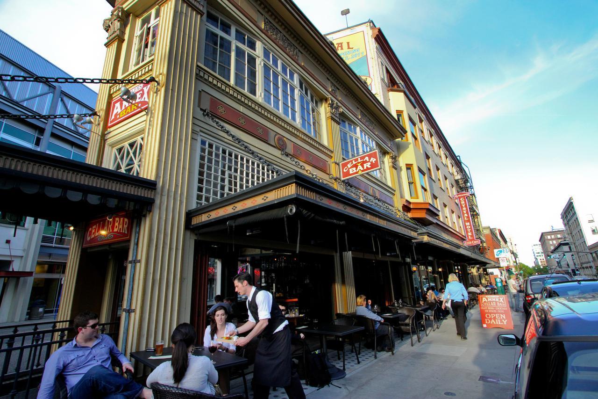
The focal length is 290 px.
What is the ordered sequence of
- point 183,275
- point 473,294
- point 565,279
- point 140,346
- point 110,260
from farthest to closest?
point 473,294 → point 565,279 → point 110,260 → point 183,275 → point 140,346

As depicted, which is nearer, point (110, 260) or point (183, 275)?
point (183, 275)

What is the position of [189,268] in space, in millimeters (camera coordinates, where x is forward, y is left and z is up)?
(6156, 2334, -1469)

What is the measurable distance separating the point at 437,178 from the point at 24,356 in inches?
1120

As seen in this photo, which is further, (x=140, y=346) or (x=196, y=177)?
(x=196, y=177)

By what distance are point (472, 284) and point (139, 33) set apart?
124 feet

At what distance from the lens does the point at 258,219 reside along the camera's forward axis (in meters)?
5.38

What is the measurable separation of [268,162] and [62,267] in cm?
2198

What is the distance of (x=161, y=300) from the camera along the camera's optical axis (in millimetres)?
5477

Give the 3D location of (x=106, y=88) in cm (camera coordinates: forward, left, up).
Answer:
(835, 558, 323)

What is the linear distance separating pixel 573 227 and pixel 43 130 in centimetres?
10387

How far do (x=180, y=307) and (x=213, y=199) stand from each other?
2603mm

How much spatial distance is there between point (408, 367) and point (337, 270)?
508 cm

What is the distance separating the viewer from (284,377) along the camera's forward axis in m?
3.50

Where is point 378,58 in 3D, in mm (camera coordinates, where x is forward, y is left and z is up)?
(21484, -5913, 10500)

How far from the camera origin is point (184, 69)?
706 centimetres

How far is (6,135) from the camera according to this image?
1753 cm

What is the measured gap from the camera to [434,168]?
1040 inches

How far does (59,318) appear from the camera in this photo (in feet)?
22.4

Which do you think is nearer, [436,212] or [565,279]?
[565,279]

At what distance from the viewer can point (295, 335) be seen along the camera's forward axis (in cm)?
549

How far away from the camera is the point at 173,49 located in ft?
22.7

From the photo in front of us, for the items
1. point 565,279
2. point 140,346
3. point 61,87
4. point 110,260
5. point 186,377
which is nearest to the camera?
point 186,377
